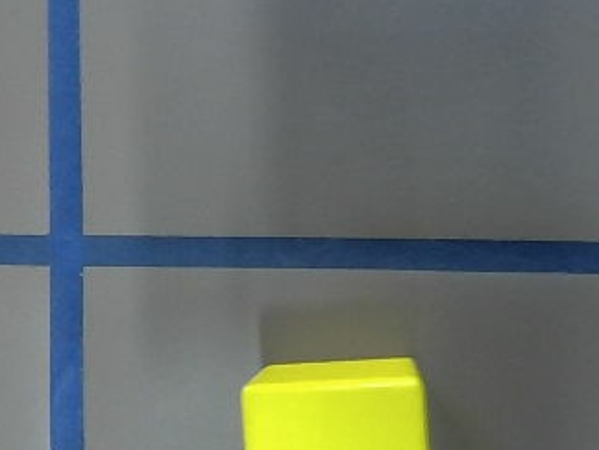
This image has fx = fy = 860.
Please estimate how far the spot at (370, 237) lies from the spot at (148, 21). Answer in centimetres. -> The distance is about 9.7 cm.
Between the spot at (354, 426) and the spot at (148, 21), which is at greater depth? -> The farther one is the spot at (148, 21).
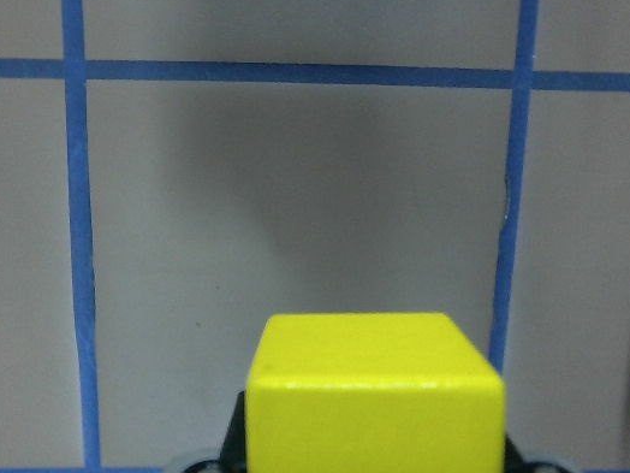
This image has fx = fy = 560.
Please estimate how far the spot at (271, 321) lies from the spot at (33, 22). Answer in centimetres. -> The distance is about 23.7 cm.
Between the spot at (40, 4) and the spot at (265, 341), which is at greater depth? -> The farther one is the spot at (40, 4).
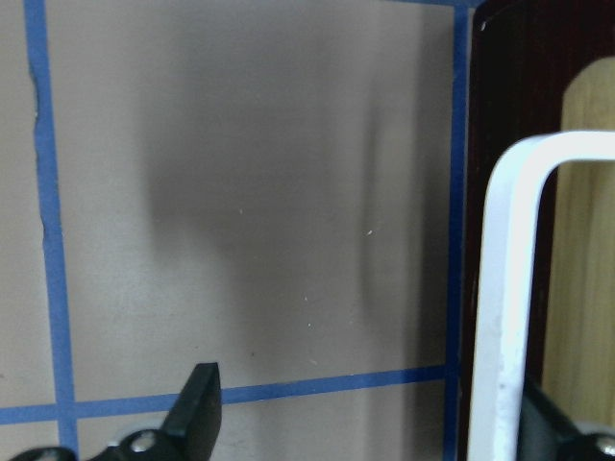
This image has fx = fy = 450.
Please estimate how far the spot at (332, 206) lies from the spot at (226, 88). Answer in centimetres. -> The distance is about 9.1 cm.
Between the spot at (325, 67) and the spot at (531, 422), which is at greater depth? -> The farther one is the spot at (325, 67).
